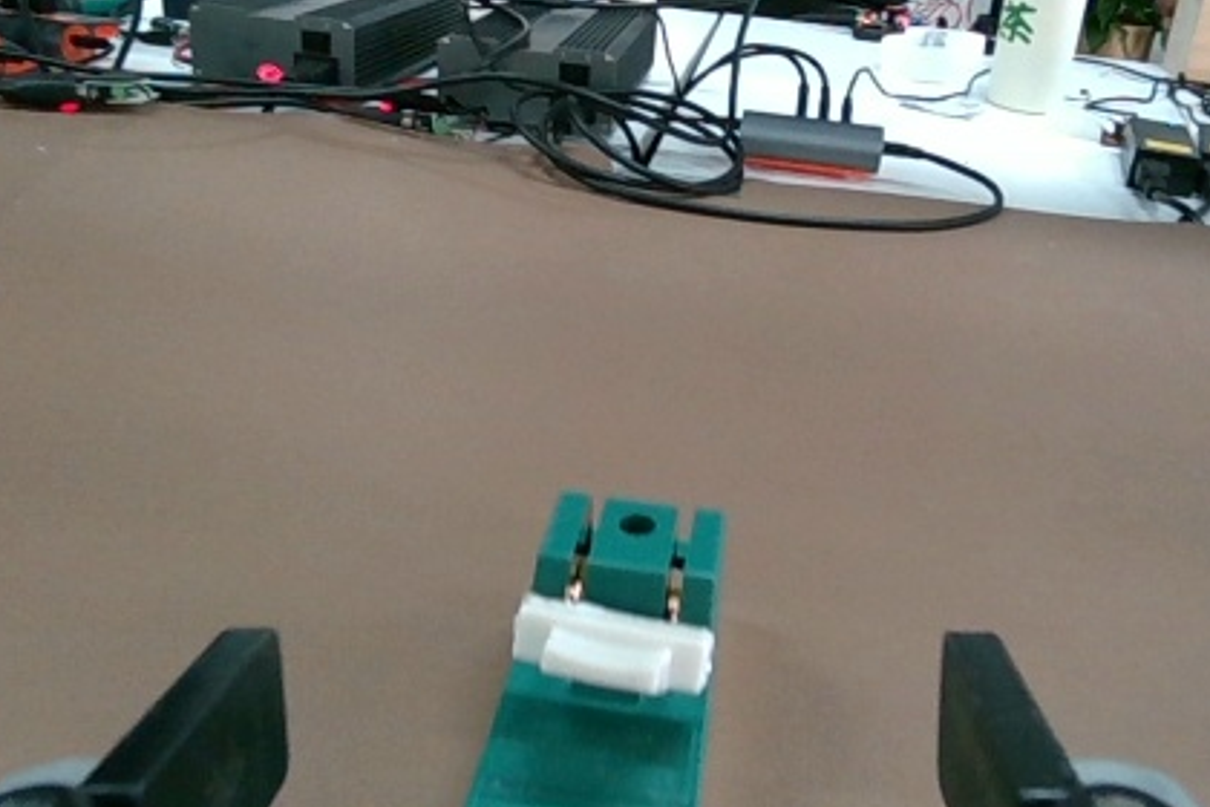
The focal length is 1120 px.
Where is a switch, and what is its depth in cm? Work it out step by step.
Position in the image: (589, 773)
Edges: (494, 726), (703, 749)
Span in the image = √((703 - 494)² + (749 - 726)²) = 210 px
Real span ≈ 4.2 cm
Depth = focal length · real span / span in the image = 1120 · 4.2 / 210 = 22.4 cm
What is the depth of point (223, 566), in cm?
30.6
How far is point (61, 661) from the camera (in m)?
0.268
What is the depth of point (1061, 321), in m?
0.526
